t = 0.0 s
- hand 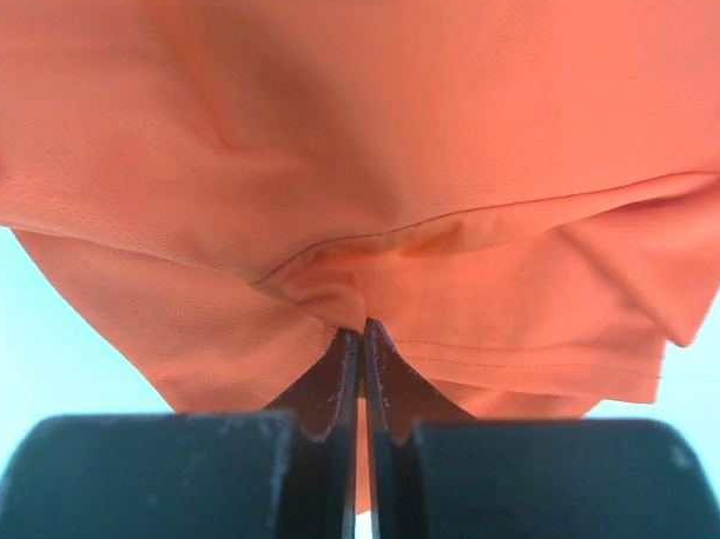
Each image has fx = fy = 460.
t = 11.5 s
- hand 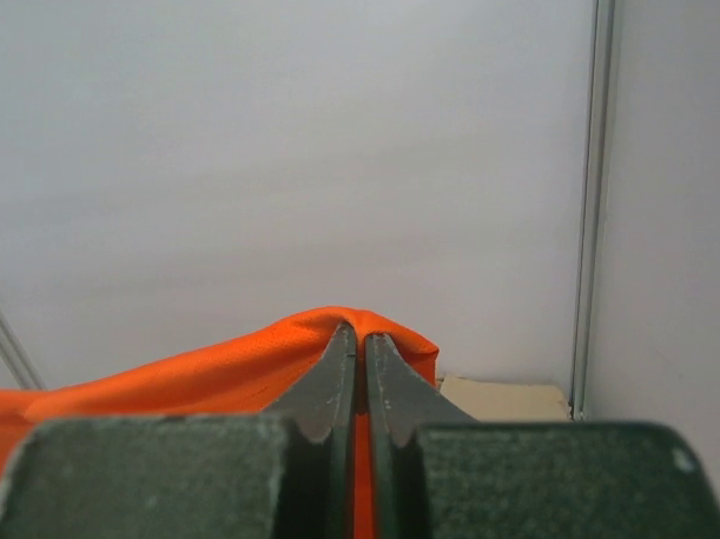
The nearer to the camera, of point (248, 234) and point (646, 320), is point (646, 320).
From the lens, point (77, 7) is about 27 inches away.
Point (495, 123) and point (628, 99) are 7 inches apart.
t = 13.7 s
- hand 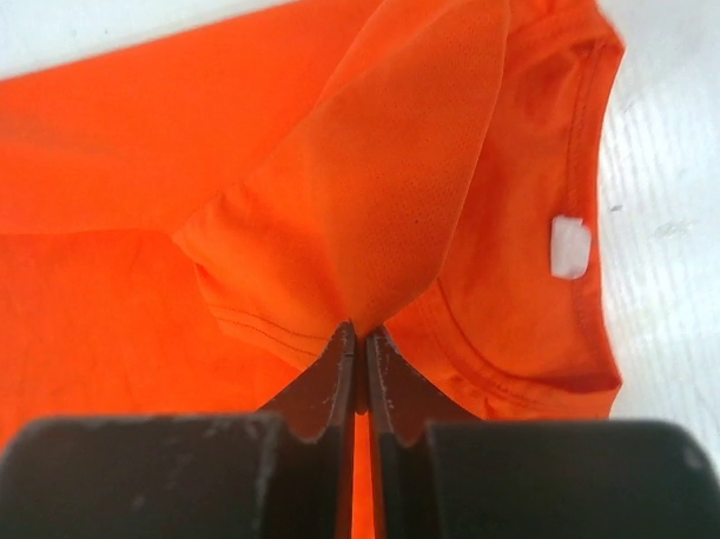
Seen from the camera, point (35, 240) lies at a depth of 13 inches.
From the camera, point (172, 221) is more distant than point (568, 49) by 3 inches.
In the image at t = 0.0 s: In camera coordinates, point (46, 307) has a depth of 7 inches.
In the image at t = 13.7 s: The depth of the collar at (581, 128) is 8 inches.
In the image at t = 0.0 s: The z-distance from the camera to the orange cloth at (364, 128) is 5 inches.
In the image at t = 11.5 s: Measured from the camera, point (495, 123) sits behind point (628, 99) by 4 inches.
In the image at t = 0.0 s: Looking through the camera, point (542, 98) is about 5 inches away.
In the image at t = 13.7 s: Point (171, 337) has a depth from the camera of 12 inches.
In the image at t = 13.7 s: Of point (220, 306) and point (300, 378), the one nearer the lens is point (300, 378).
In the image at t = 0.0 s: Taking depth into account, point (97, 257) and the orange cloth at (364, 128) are 4 inches apart.
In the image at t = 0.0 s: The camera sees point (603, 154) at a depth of 5 inches.
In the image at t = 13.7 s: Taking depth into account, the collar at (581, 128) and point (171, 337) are 11 inches apart.
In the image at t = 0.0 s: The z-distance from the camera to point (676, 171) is 6 inches.
